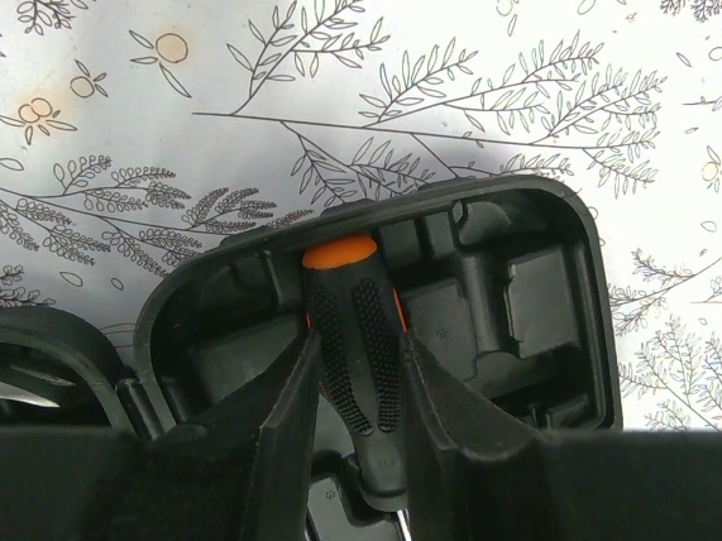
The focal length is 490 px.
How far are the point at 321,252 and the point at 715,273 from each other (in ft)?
0.593

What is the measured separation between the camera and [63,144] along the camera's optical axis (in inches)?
5.70

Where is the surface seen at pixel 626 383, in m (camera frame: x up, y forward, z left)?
(-0.051, 0.218, -0.121)

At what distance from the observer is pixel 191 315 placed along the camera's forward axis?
0.504ft

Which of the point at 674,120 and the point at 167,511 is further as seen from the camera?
the point at 674,120

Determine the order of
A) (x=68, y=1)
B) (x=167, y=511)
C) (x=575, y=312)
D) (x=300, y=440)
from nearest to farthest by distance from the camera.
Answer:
(x=167, y=511), (x=300, y=440), (x=68, y=1), (x=575, y=312)

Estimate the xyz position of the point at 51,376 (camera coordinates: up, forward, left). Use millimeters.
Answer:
(-30, 140, 89)

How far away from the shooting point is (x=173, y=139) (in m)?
0.151

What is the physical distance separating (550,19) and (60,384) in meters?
0.193

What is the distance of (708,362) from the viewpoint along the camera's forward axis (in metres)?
0.226

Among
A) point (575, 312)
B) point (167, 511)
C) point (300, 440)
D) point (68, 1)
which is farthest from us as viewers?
point (575, 312)

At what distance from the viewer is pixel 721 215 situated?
20.3cm

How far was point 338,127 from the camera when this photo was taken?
0.160 meters

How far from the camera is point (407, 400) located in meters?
0.105

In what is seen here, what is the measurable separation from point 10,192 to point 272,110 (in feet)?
0.265

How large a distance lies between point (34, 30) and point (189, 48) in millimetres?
40

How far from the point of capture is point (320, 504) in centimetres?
17.1

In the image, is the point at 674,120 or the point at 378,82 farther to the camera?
the point at 674,120

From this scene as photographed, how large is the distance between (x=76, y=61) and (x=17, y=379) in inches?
3.58

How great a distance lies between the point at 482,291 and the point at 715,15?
134 millimetres

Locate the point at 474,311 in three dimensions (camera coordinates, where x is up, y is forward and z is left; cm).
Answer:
(-1.4, 16.5, -3.8)

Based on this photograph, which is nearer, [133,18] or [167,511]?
[167,511]

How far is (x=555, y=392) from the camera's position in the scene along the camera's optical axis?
18.6 centimetres
